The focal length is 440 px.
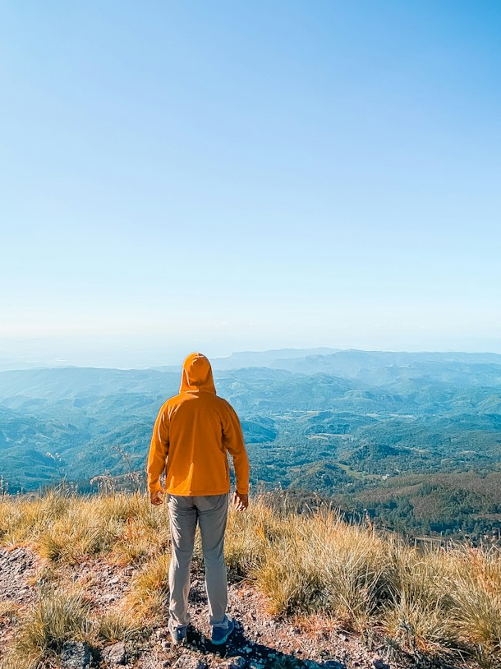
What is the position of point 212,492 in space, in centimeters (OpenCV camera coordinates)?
(-41, 158, 445)

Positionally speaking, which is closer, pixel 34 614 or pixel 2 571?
pixel 34 614

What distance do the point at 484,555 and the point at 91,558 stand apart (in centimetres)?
539

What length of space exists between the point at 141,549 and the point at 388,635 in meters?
3.49

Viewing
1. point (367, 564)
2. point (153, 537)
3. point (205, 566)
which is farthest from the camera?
point (153, 537)

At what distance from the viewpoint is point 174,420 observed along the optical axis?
4.62 metres

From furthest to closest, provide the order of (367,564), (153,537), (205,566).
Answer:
(153,537) > (367,564) > (205,566)

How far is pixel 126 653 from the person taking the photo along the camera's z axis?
4494 mm

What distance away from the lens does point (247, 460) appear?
16.7 feet

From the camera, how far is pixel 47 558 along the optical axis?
6823mm

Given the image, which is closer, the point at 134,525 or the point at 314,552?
the point at 314,552

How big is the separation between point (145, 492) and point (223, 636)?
4187 millimetres

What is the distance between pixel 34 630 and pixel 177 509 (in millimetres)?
1874

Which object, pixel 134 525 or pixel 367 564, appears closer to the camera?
pixel 367 564

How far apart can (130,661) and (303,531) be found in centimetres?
316

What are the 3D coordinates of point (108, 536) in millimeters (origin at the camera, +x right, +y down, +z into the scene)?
(-2306, 3251, 7146)

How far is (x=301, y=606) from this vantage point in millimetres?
5286

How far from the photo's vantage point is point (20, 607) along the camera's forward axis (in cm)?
546

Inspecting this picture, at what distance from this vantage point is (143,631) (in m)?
4.82

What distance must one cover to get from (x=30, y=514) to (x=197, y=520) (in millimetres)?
5297

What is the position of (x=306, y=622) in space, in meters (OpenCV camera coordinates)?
(0.55, 3.10, 5.06)

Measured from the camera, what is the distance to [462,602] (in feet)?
16.6

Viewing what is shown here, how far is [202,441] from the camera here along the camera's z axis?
4.51 m
